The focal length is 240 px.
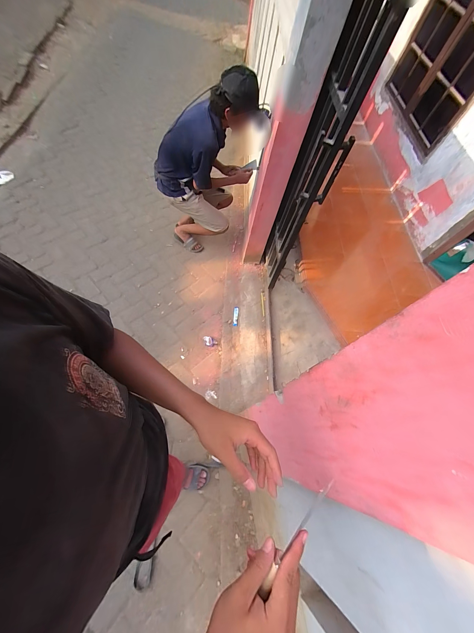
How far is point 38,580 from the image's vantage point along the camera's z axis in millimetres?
166

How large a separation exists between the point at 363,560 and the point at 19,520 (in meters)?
0.598

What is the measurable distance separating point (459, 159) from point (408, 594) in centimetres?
277.6

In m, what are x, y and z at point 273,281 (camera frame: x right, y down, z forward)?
(0.276, -0.267, 1.817)

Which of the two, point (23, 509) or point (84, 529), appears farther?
point (84, 529)

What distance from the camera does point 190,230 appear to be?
1815 millimetres

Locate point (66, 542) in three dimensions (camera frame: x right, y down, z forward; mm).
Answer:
(-136, 179, 191)

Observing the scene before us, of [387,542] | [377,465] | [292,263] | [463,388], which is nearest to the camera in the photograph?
[463,388]

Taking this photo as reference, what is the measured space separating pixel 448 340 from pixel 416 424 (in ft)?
0.370

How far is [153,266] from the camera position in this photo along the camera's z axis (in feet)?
5.935

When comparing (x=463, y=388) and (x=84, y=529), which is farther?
(x=463, y=388)

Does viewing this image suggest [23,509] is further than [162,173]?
No

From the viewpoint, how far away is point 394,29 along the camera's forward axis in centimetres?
70.6

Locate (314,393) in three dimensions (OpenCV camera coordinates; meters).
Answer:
(0.170, 0.167, 0.527)

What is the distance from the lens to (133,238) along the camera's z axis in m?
1.835

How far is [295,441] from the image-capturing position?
2.129 feet

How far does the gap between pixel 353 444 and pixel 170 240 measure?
6.153 feet

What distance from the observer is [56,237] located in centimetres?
175.3

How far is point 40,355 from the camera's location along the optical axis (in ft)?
0.734

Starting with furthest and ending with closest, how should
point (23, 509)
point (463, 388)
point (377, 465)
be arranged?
point (377, 465), point (463, 388), point (23, 509)

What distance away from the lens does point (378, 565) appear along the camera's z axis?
430mm

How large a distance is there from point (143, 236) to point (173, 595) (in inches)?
81.94

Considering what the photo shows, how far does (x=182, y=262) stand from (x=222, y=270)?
319mm
